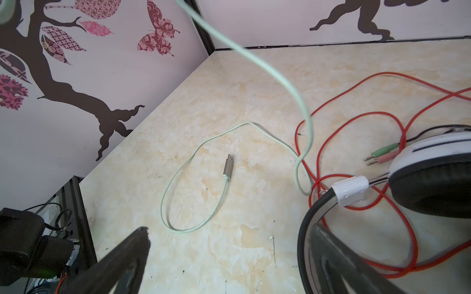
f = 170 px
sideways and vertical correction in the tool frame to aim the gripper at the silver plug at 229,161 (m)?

right by 0.01; down by 0.10

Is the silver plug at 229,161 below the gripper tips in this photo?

no

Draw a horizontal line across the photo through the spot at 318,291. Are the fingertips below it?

no

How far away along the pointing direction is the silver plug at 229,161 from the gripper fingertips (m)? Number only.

0.21

